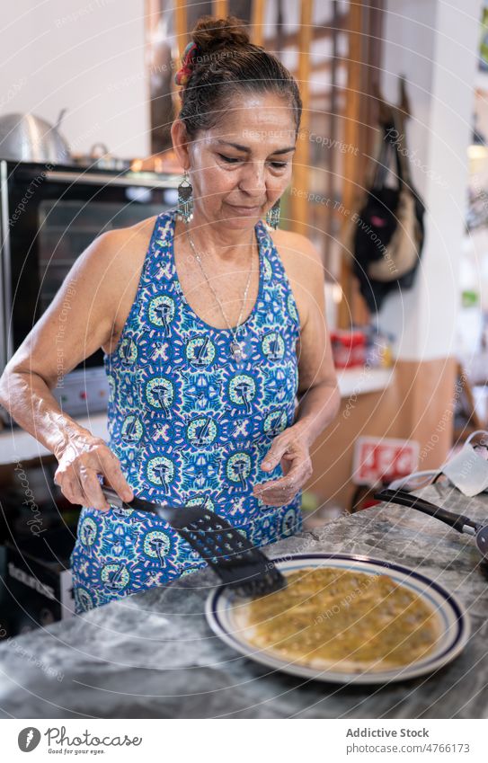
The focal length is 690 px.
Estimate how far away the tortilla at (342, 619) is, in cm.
47.4
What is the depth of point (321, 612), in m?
0.46
